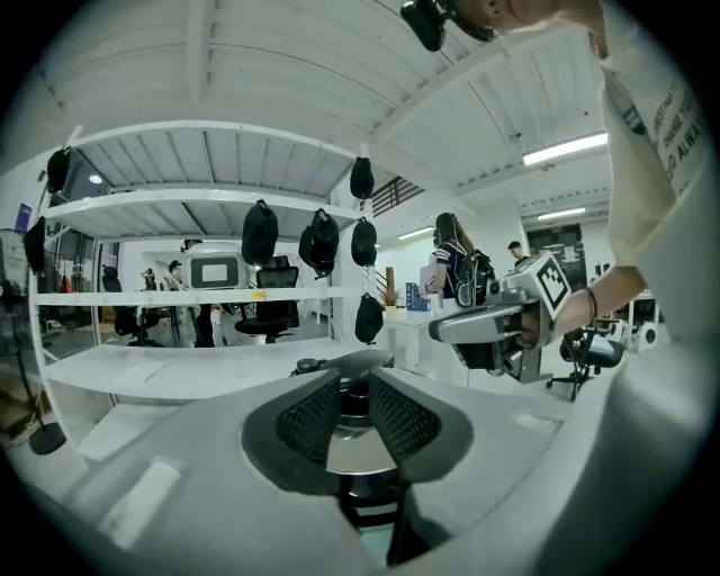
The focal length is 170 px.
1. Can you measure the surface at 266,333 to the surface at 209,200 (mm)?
1151 millimetres
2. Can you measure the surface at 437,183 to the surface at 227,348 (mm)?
3489 millimetres
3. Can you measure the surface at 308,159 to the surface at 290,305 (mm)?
1342 millimetres
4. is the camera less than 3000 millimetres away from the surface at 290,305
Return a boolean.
True
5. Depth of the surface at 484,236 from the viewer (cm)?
338.2 centimetres
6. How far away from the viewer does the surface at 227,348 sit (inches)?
39.6 inches
